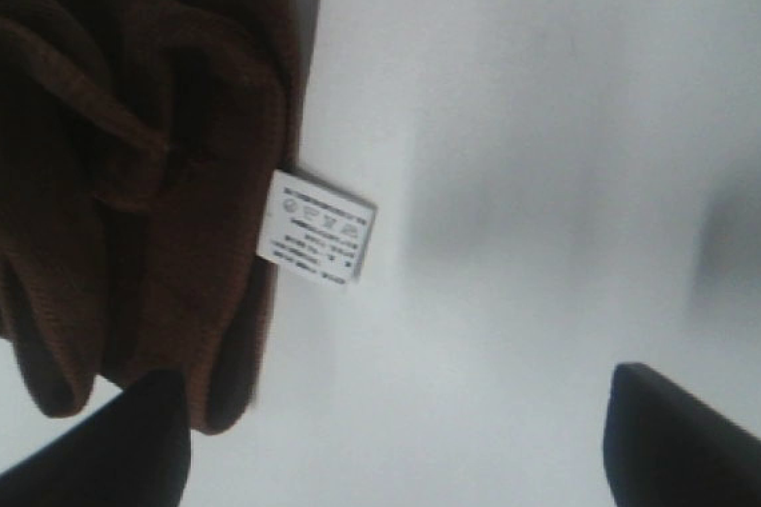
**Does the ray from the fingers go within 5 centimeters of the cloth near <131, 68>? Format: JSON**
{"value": false}

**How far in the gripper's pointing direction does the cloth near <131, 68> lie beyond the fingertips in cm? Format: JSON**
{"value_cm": 6.8}

